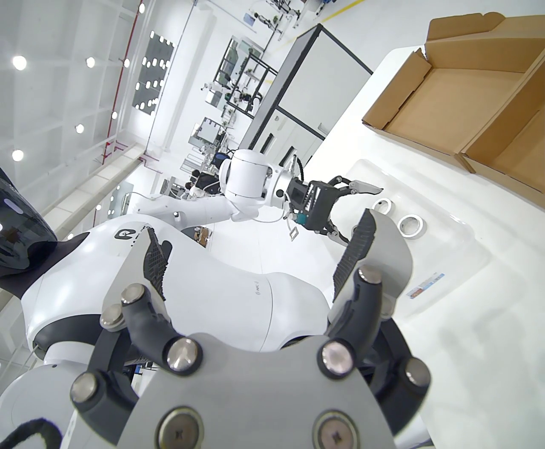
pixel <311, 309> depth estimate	0.49 m.
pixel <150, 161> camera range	5.54 m.
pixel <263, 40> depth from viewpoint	4.15 m.
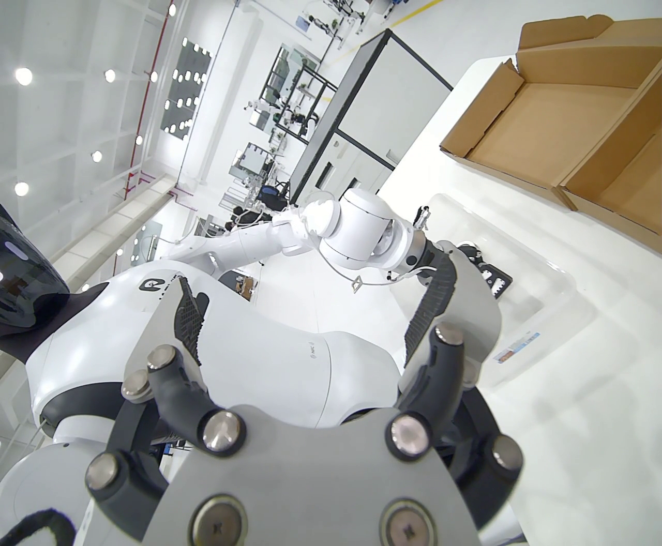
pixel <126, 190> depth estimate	5.11 m.
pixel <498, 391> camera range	0.34 m.
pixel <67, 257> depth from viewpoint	3.98 m.
